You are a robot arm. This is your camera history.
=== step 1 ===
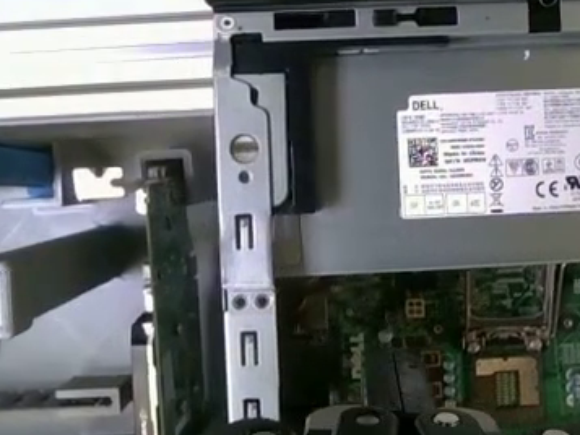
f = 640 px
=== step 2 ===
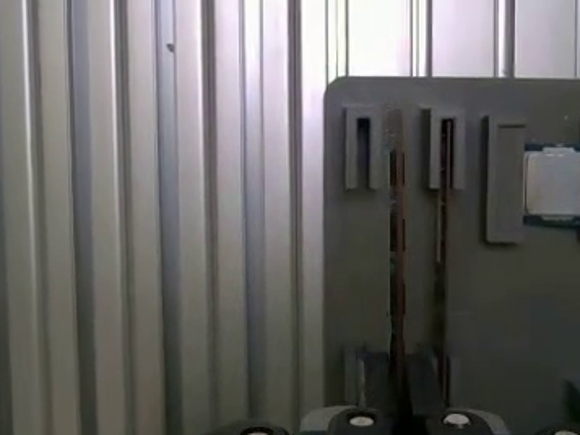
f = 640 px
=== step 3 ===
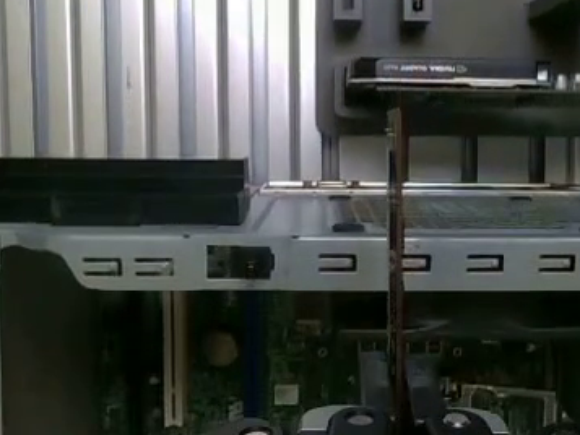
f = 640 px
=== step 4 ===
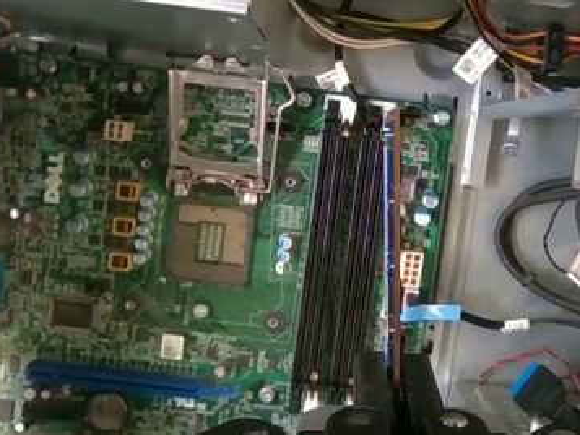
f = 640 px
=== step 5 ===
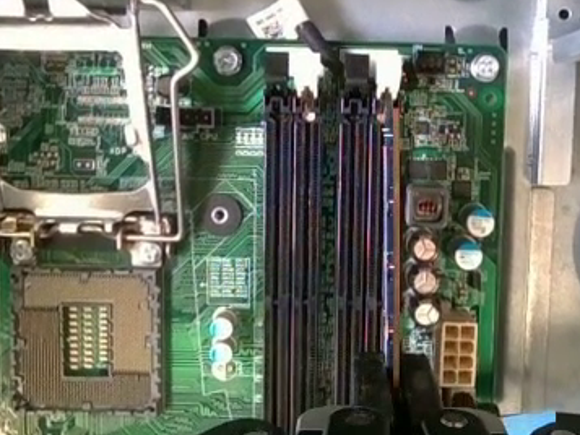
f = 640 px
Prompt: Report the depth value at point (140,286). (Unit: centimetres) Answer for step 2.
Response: 31.1cm.

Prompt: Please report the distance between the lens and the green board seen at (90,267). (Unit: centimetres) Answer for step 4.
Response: It's about 34.6cm away.

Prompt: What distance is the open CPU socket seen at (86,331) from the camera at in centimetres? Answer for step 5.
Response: The depth is 19.1cm.

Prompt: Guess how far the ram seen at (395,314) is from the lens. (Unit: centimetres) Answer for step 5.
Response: Roughly 17.3cm from the viewpoint.

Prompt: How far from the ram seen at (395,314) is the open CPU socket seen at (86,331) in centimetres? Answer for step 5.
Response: Close to 8.8cm.

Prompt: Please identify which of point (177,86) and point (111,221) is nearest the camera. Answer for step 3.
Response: Closer: point (111,221)

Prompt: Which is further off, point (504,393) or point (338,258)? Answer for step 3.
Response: Point (504,393) is further.

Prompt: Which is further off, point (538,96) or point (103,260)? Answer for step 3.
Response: Point (538,96) sits farther back.

